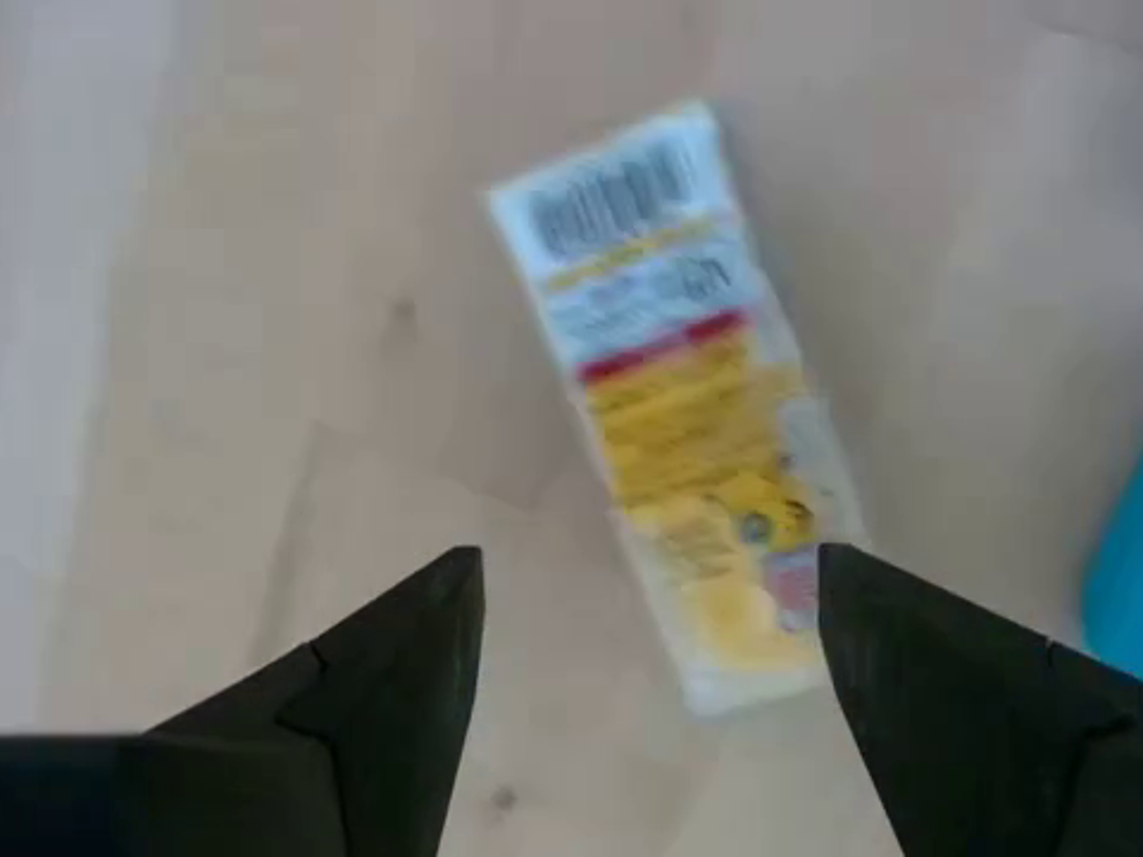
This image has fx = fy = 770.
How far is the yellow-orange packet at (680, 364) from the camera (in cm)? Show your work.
Actual span ≈ 9.5 cm
Edge pixels: (595, 146), (806, 688)
Span in pixels = sqrt((806 - 595)^2 + (688 - 146)^2) = 582 px
Distance = focal length * actual span / span in pixels = 770 * 9.5 / 582 = 12.6 cm
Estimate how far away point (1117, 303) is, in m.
0.11
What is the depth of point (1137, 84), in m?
0.11
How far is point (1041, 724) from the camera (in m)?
0.06
